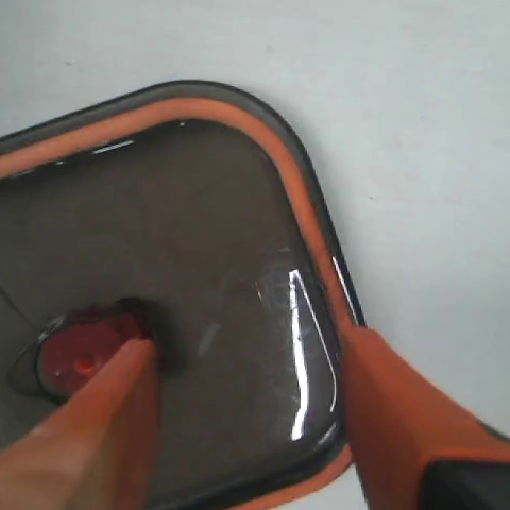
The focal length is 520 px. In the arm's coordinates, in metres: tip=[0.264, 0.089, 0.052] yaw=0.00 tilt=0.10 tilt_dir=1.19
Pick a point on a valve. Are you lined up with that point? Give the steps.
Valve: pixel (79, 356)
Spot straight below the gripper: (243, 281)
Gap right in the picture ≈ -0.053 m
Gap up in the picture ≈ -0.021 m
Picture right, in the arm's axes = (cos(yaw), sin(yaw)) = (cos(0.00), sin(0.00)) = (1.000, 0.000)
Picture up, in the arm's axes = (-sin(yaw), cos(yaw)) = (0.000, 1.000)
Move = gap right × picture right + gap up × picture up = -0.053 × (1.000, 0.000) + (-0.021) × (0.000, 1.000) = (-0.053, -0.021) m
Target = tip + move = (0.264, 0.089) + (-0.053, -0.021) = (0.211, 0.068) m
Distance to move = √((-0.053)² + (-0.021)²) = 0.057 m
Lined up (within 0.02 m)? 0.057 ≥ 0.02, so no
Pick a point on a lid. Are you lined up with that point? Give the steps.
Lid: pixel (198, 211)
Spot straight below the gripper: (243, 281)
Gap right in the picture ≈ -0.016 m
Gap up in the picture ≈ 0.025 m
Picture right, in the arm's axes = (cos(yaw), sin(yaw)) = (cos(0.00), sin(0.00)) = (1.000, 0.000)
Picture up, in the arm's axes = (-sin(yaw), cos(yaw)) = (0.000, 1.000)
Move = gap right × picture right + gap up × picture up = -0.016 × (1.000, 0.000) + 0.025 × (0.000, 1.000) = (-0.016, 0.025) m
Target = tip + move = (0.264, 0.089) + (-0.016, 0.025) = (0.248, 0.114) m
Distance to move = √((-0.016)² + 0.025²) = 0.030 m
Lined up (within 0.02 m)? 0.030 ≥ 0.02, so no
